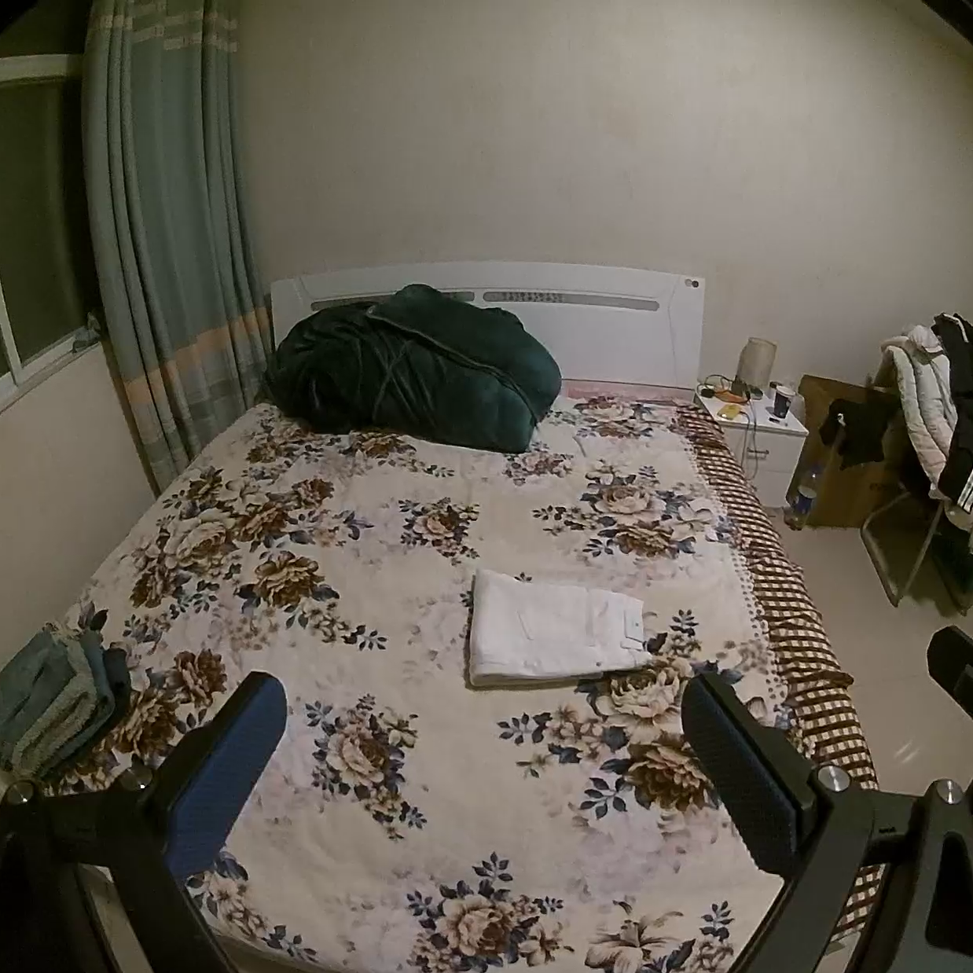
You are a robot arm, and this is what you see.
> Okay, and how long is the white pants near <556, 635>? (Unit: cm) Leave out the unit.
29.8
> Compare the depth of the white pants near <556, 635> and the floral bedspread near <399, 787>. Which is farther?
white pants
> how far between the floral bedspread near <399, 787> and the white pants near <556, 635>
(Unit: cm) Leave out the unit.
35.6
